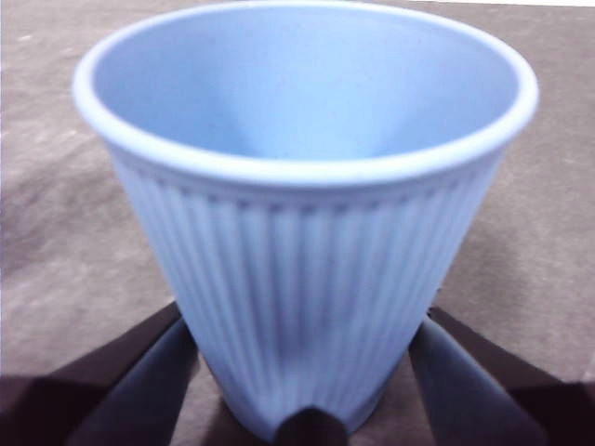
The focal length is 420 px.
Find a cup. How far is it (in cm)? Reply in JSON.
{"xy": [307, 149], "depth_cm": 12.1}
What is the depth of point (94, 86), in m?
0.068
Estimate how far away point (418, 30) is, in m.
0.095
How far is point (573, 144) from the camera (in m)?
0.247
